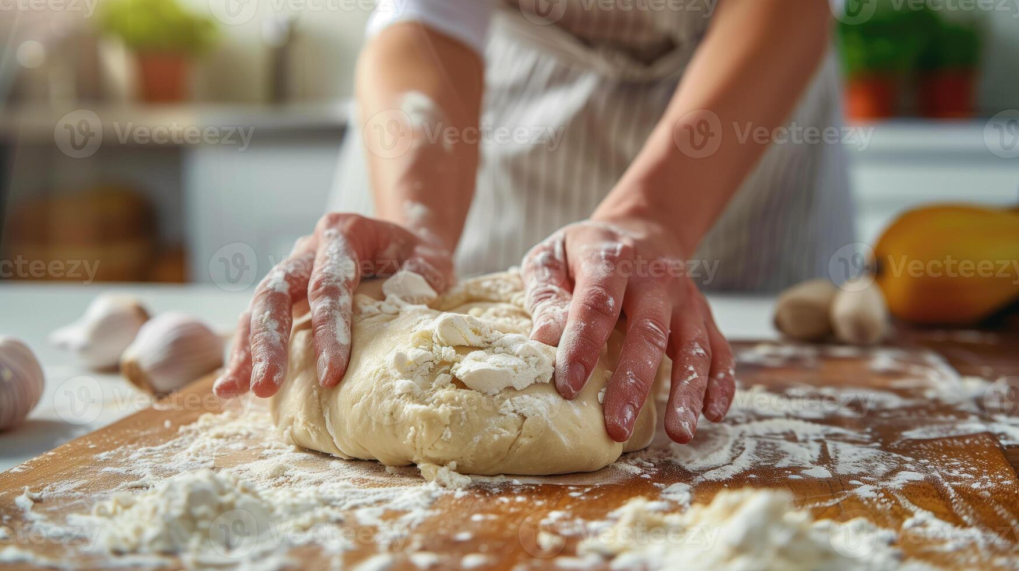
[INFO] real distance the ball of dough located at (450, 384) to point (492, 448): 48mm
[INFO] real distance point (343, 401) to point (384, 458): 43mm
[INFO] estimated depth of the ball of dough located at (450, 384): 662mm
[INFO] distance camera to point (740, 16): 889mm
